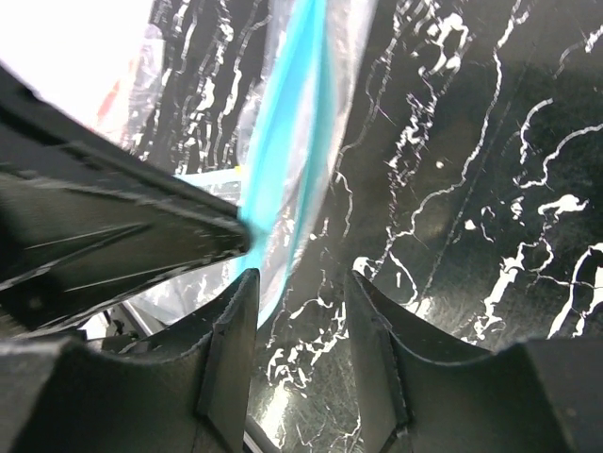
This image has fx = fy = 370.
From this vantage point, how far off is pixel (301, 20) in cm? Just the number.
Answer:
9.6
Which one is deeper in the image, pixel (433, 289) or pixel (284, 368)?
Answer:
pixel (284, 368)
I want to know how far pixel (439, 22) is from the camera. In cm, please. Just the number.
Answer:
27.2
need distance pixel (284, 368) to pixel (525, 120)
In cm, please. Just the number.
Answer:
28.1
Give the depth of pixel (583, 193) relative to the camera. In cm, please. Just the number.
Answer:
20.8
